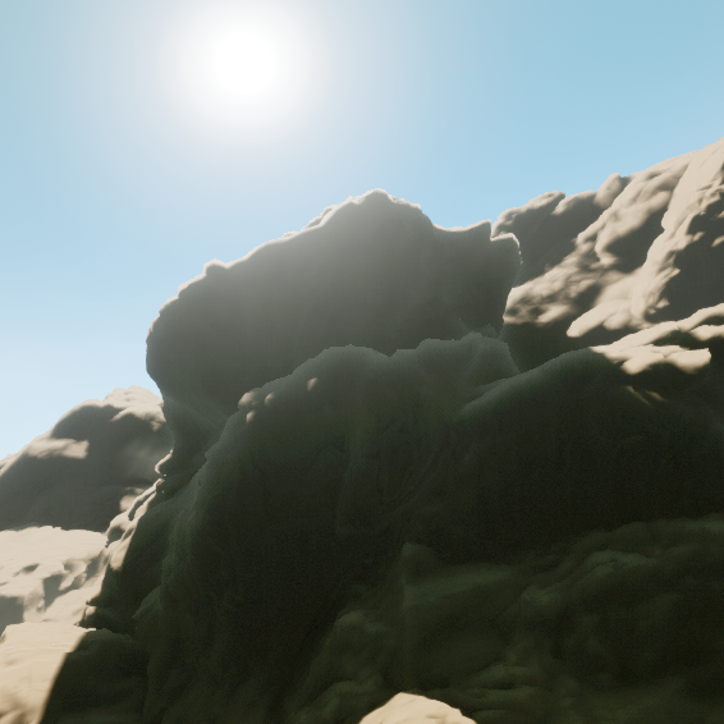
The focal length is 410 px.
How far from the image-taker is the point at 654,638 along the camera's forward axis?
12995mm

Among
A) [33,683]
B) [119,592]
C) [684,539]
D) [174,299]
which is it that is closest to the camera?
[684,539]

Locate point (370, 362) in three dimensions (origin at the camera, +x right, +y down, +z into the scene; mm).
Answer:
(580, 60, 27227)

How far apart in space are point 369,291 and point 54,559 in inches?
2743

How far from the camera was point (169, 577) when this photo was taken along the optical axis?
25.7 metres

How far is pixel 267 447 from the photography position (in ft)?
77.4

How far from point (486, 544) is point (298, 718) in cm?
1173

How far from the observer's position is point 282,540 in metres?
23.7

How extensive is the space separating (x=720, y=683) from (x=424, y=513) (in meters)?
14.0

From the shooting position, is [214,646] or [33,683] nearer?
[214,646]

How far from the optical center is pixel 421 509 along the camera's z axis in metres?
23.9

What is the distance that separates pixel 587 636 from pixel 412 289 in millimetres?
37764

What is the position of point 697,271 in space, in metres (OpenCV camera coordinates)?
(51.72, -13.86, 61.68)

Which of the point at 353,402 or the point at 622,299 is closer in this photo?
the point at 353,402

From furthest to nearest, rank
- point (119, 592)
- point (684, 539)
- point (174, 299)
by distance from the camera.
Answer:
1. point (174, 299)
2. point (119, 592)
3. point (684, 539)

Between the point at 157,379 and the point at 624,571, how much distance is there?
50.1 metres

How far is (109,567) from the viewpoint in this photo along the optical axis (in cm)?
4311

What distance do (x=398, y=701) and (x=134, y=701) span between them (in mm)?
24686

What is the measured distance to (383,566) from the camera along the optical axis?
938 inches

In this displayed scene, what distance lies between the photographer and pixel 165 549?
1522 inches

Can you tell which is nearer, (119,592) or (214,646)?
(214,646)

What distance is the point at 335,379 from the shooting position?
25347 millimetres

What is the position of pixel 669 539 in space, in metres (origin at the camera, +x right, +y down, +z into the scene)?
(13.10, 7.54, 16.74)
